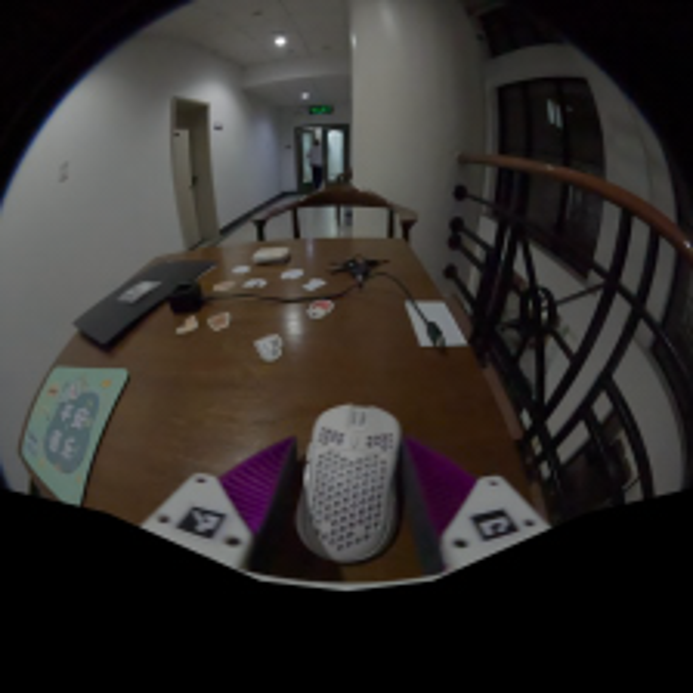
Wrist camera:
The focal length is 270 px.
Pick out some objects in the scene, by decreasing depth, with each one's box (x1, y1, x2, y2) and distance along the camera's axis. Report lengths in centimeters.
- wooden chair: [254, 170, 418, 241]; 113.9 cm
- black laptop: [74, 260, 213, 350]; 40.0 cm
- small paper sticker: [306, 300, 334, 319]; 36.6 cm
- white paper card: [405, 300, 467, 346]; 36.3 cm
- black power adapter: [167, 282, 204, 312]; 35.6 cm
- small paper sticker: [207, 312, 232, 331]; 34.6 cm
- small paper sticker: [176, 316, 198, 334]; 34.1 cm
- black cable: [371, 272, 446, 346]; 30.4 cm

